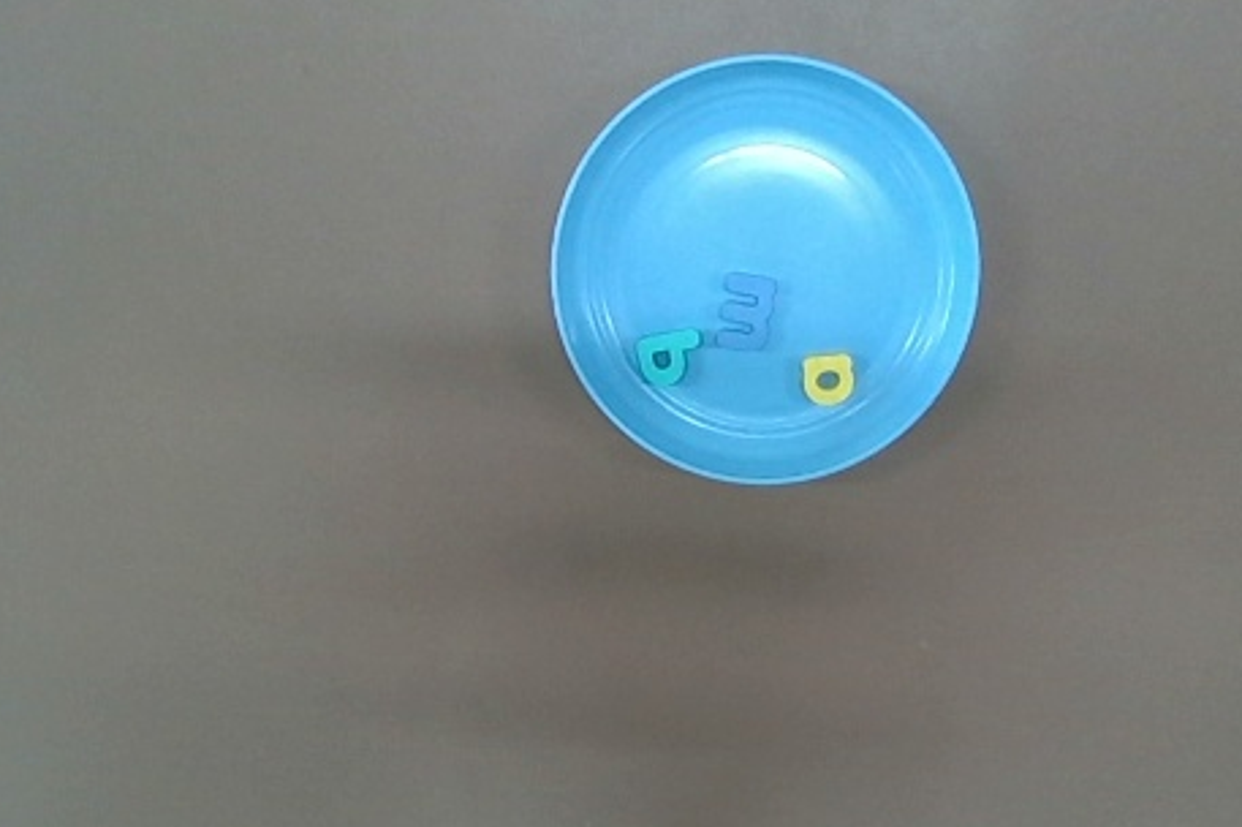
The span of the blue plate at (765, 254) from edge to edge is 19.6 cm.
The z-distance from the camera to the blue plate at (765, 254) is 50.2 cm.
